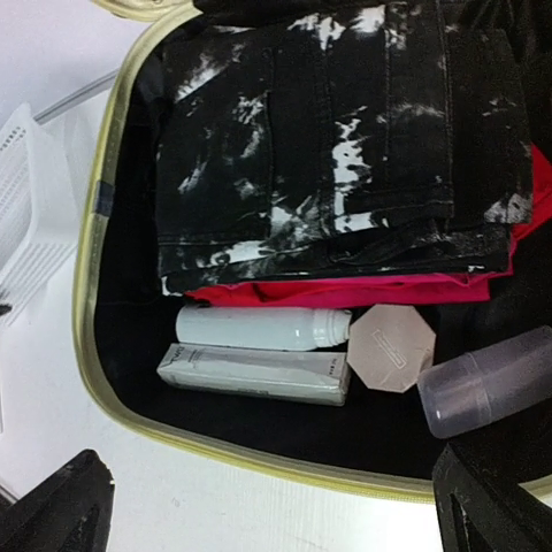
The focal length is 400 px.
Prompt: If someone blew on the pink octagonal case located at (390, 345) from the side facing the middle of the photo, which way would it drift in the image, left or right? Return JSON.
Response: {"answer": "right"}

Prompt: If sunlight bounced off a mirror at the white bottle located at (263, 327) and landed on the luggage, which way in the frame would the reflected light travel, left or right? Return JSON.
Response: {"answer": "left"}

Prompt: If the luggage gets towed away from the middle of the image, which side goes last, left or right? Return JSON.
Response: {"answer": "right"}

